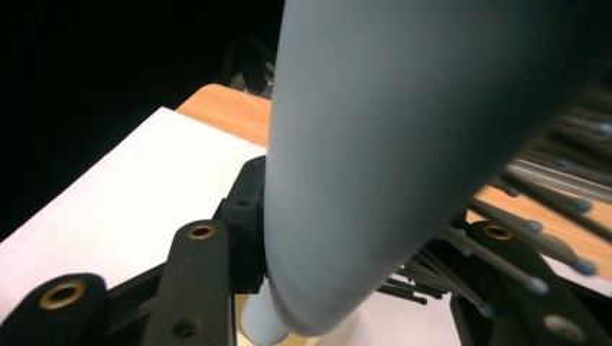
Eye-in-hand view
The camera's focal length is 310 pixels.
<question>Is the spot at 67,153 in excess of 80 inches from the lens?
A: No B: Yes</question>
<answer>A: No</answer>
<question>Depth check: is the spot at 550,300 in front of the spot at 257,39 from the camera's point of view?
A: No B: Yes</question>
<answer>B: Yes</answer>
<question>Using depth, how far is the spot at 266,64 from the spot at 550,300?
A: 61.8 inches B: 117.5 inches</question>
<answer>A: 61.8 inches</answer>
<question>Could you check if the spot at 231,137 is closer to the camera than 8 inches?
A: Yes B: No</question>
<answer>B: No</answer>
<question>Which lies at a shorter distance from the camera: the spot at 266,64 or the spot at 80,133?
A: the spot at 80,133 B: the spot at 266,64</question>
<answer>A: the spot at 80,133</answer>
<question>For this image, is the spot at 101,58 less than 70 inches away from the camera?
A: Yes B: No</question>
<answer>A: Yes</answer>
